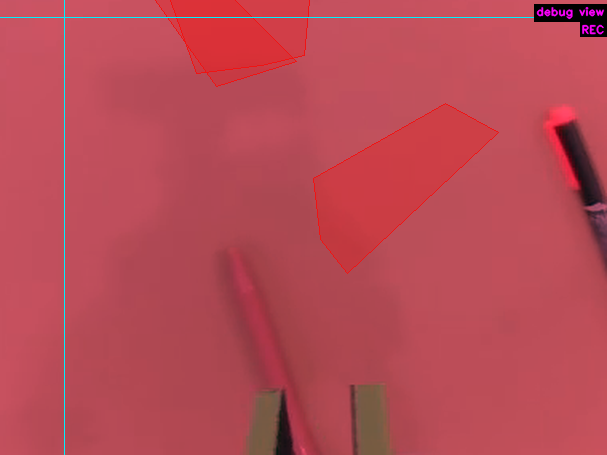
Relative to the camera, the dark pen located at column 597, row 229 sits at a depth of 25.2cm.
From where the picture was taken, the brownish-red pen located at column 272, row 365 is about 24.4cm away.
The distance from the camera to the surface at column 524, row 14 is 24.5cm.
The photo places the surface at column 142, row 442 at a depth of 24.3cm.
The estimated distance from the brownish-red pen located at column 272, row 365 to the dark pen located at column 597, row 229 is 16.5cm.
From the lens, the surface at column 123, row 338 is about 23.8cm away.
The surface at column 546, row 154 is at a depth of 25.2cm.
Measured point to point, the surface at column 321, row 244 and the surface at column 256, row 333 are 4.7cm apart.
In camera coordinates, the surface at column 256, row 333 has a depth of 24.4cm.
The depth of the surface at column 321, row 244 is 24.4cm.
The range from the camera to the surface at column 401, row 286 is 25.0cm.
